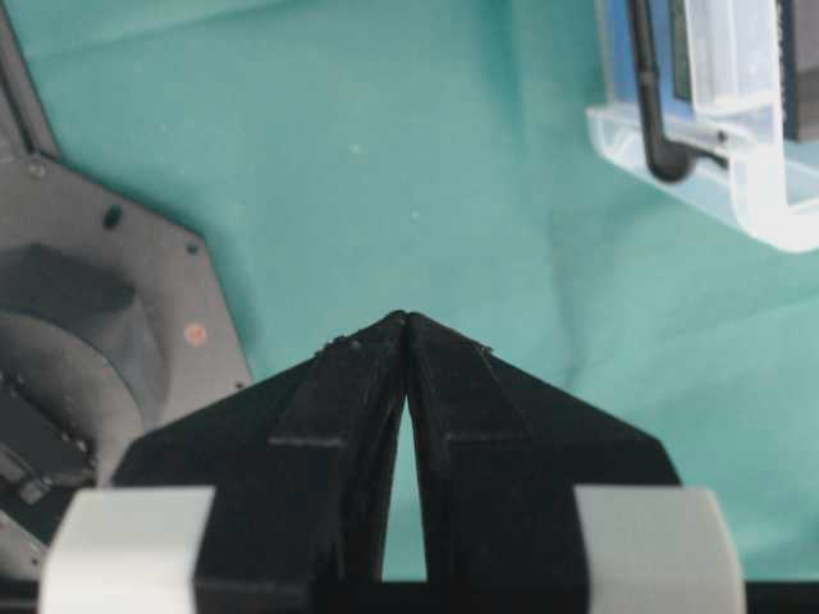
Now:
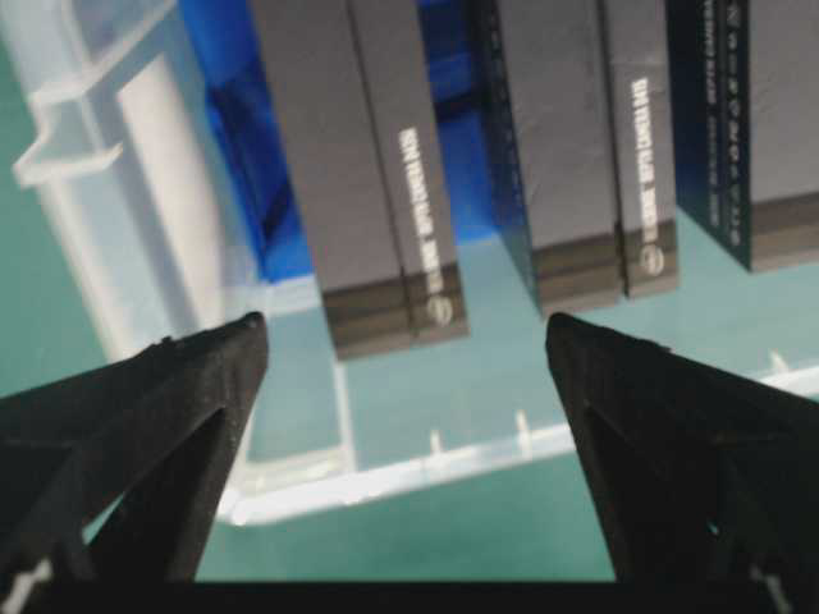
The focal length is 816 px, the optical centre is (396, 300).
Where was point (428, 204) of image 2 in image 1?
out of view
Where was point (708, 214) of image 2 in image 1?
out of view
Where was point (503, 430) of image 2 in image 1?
out of view
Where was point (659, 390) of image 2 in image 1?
on the gripper
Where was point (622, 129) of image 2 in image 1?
out of view
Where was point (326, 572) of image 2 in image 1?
hidden
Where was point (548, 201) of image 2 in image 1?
out of view
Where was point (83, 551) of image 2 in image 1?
on the gripper
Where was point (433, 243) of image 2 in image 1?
out of view
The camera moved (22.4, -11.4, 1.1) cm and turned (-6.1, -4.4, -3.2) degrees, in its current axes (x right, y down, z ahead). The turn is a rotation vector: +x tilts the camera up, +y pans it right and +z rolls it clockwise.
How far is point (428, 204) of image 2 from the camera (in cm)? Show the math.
Same point in image 1: out of view, so can't triangulate
Depth by eye: about 28.9 cm
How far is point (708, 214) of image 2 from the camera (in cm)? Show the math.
Same point in image 1: out of view, so can't triangulate
Depth by eye: about 33.7 cm
